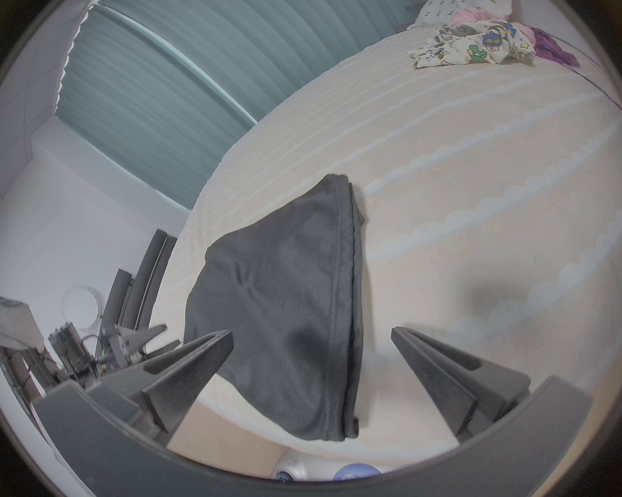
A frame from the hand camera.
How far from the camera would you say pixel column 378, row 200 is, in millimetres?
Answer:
163 millimetres
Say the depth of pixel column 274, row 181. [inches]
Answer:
13 inches
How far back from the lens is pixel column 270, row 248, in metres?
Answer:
0.21 metres
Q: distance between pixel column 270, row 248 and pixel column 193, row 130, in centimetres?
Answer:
186 centimetres
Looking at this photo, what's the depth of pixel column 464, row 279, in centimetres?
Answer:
9 centimetres
